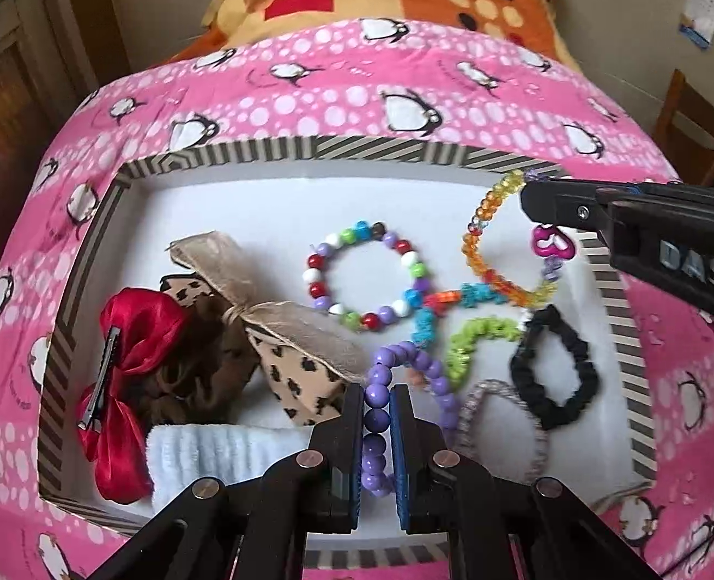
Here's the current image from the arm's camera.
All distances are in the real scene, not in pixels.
Prompt: Based on this photo, what's the distance between the point at (x=573, y=62) and the point at (x=521, y=236)? A rough figure will do.
Response: About 0.41 m

Prompt: The point at (x=573, y=62): more than 0.1 m from the lens or not? True or false?
Response: True

Prompt: Say the depth of the point at (x=521, y=236). A rough figure will do.
Response: About 0.21 m

Prompt: From where the camera sits, does the point at (x=651, y=376) lie nearer than the point at (x=249, y=118)? True or false?
Response: True

Prompt: Quick one: the point at (x=508, y=189) or the point at (x=194, y=475), which is farther out from the camera?
Response: The point at (x=508, y=189)

Prompt: Estimate the distance between the camera and the point at (x=219, y=474). A rough figure will do.
Response: About 0.10 m

